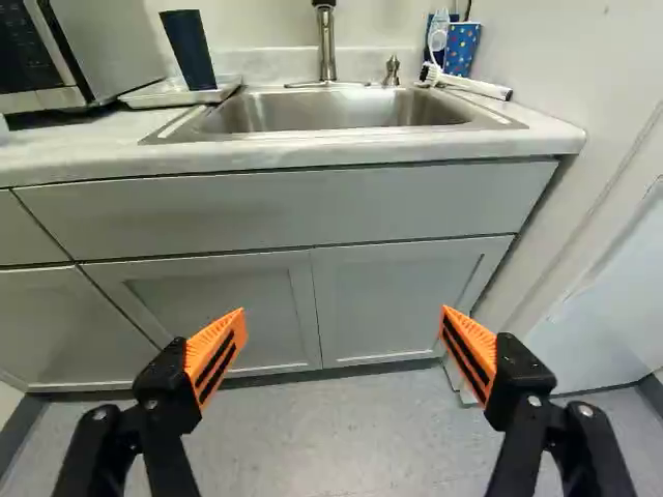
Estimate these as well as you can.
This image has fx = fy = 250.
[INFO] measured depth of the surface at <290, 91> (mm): 731
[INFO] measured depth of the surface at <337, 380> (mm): 958
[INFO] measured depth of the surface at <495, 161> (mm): 430
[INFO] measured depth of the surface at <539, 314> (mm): 562
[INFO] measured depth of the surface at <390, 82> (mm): 779
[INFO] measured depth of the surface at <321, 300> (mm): 664
